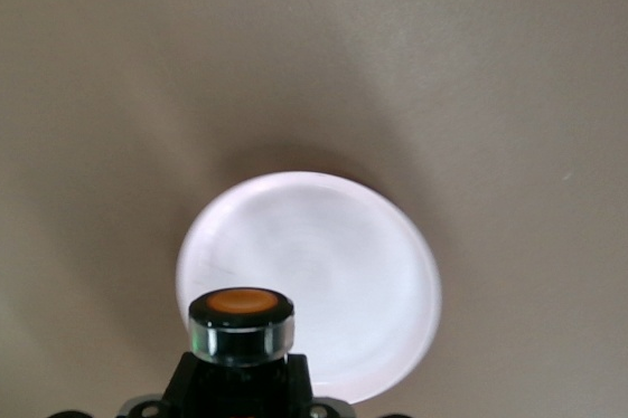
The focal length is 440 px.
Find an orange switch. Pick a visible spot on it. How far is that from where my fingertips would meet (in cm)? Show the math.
Where the fingertips would meet: at (247, 380), depth: about 16.4 cm
Orange switch: at (241, 340), depth: about 13.2 cm
Ahead = object depth - fingertip depth = 13.2 - 16.4 = -3.2 cm
Right of the fingertips: about 0.0 cm
Down from the fingertips: about -2.4 cm
Total distance = sqrt(ahead^2 + right^2 + down^2) = sqrt((-3.2)^2 + 0.0^2 + (-2.4)^2) = 4.0 cm
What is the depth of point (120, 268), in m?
0.35
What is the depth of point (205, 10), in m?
0.28
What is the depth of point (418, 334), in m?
0.30
